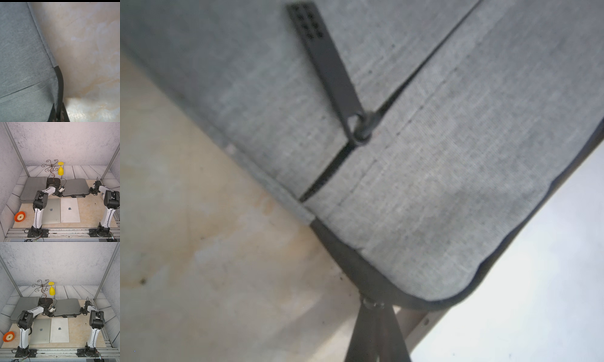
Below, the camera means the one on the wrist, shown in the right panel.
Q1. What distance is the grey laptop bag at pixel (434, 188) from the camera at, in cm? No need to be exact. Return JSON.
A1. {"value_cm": 8}

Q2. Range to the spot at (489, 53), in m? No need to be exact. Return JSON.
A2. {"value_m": 0.09}

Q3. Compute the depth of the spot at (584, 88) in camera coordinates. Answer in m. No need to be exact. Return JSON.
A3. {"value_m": 0.09}

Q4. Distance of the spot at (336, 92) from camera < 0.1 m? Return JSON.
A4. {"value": true}

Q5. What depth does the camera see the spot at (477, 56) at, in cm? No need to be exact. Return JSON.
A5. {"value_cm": 8}

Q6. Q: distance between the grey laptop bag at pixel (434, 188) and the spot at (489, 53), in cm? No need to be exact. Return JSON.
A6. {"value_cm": 6}

